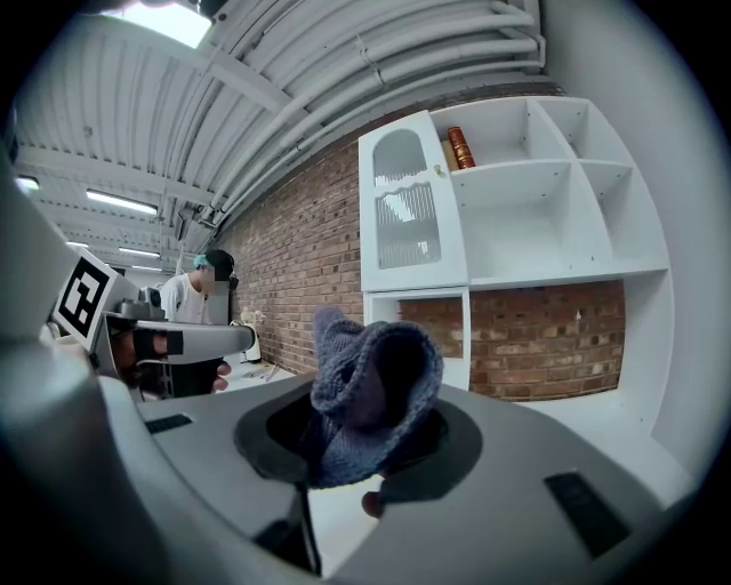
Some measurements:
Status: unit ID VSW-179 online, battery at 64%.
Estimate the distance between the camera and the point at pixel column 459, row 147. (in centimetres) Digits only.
45.9
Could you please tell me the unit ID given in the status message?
It is VSW-179.
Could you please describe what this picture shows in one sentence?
A gripper holds a bluish-purple knitted item in front of a white shelving unit against a brick wall, with a person in a dark cap and another piece of equipment to the left.
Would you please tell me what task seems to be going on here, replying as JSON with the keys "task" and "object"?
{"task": "holding or moving a knitted fabric item with a gripper", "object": "bluish-purple knitted item"}
